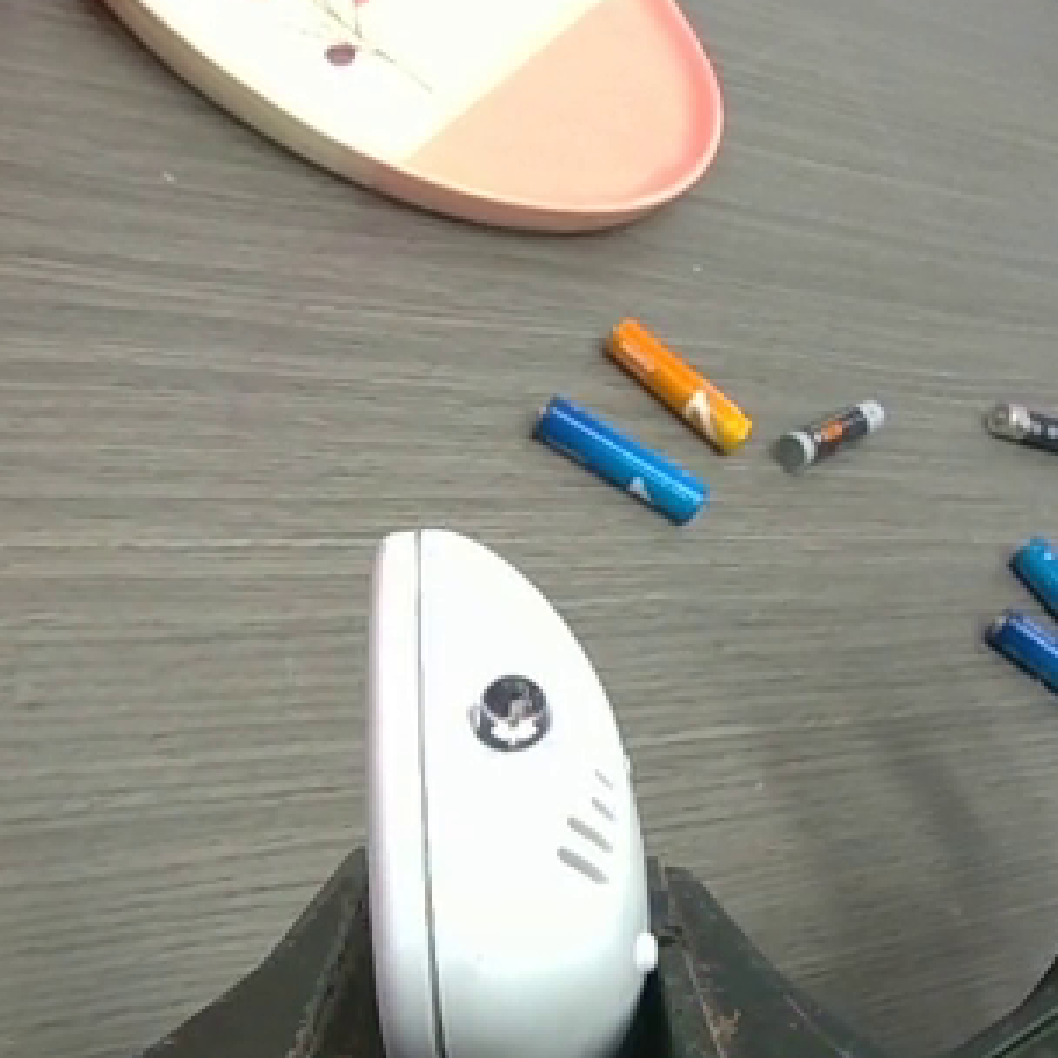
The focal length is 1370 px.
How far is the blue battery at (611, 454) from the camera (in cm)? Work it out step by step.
True span ≈ 4.1 cm
Endpoints: (545, 414), (697, 506)
Span in the image = √((697 − 545)² + (506 − 414)²) = 178 px
Distance from the camera = focal length × true span / span in the image = 1370 × 4.1 / 178 = 31.6 cm
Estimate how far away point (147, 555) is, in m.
0.250
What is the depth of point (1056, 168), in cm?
57.1
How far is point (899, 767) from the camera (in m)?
0.317
